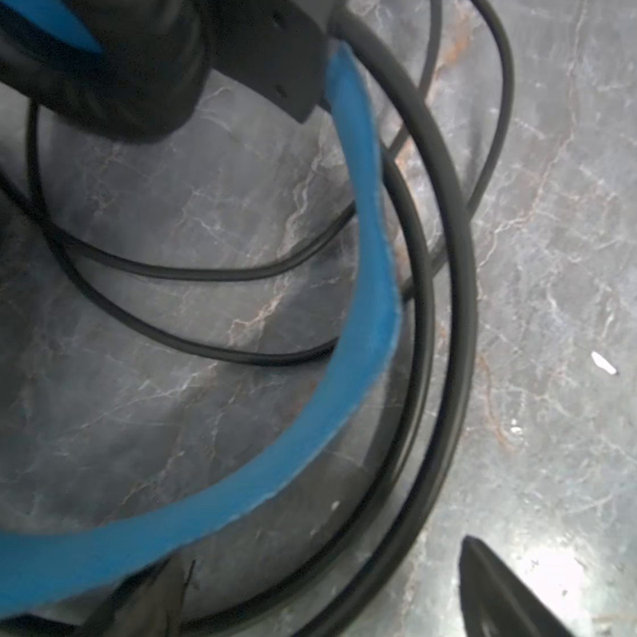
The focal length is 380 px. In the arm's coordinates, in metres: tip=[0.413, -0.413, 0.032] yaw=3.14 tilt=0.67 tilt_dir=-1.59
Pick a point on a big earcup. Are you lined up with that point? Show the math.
Big earcup: pixel (147, 65)
Spot straight below the gripper: (319, 532)
Error right in the picture ≈ -0.042 m
Error up in the picture ≈ 0.111 m
Picture right, in the arm's axes = (cos(yaw), sin(yaw)) = (cos(3.14), sin(3.14)) = (-1.000, 0.002)
Picture up, in the arm's axes = (-sin(yaw), cos(yaw)) = (-0.002, -1.000)
Move = error right × picture right + error up × picture up = -0.042 × (-1.000, 0.002) + 0.111 × (-0.002, -1.000) = (0.042, -0.111) m
New position = tip + move = (0.413, -0.413) + (0.042, -0.111) = (0.455, -0.524) m
Distance to move = √(0.042² + (-0.111)²) = 0.119 m
Lined up (within 0.02 m)? 0.119 ≥ 0.02, so no
